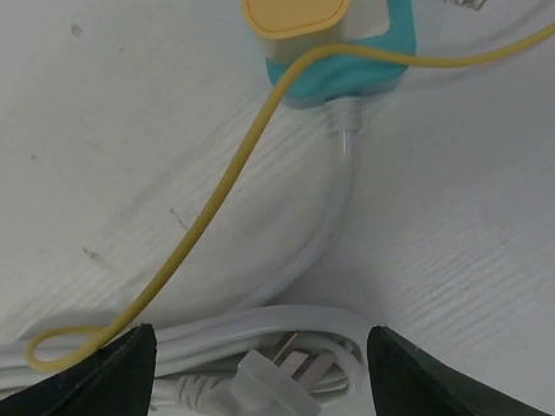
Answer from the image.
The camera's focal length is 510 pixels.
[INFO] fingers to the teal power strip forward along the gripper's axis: 8.3 centimetres.
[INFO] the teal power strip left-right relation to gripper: Right.
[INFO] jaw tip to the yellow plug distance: 9.3 centimetres.
